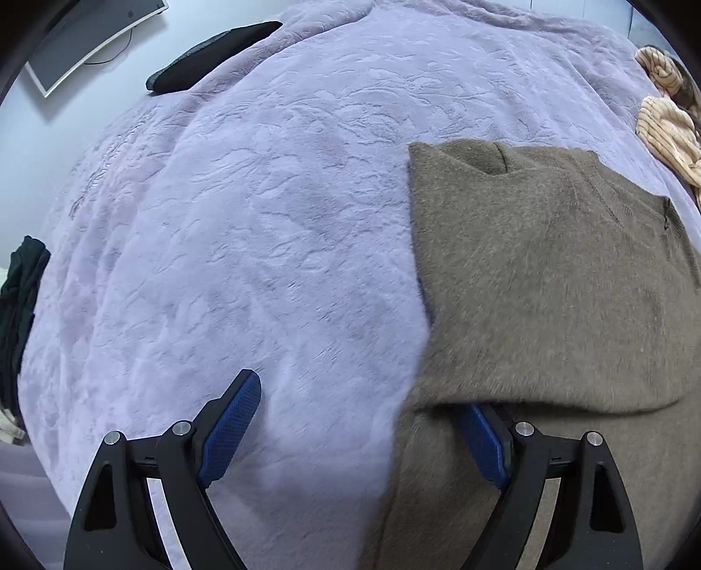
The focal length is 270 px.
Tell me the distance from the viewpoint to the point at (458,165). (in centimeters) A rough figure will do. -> ~14 cm.
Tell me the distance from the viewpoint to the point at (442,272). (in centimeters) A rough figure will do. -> ~12 cm.
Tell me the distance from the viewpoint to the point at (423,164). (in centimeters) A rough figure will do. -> ~14 cm.
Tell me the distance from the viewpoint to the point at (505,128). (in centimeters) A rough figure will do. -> ~17 cm.
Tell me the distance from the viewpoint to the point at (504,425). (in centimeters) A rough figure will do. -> ~7 cm.
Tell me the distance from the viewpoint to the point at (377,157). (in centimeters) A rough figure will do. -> ~16 cm.
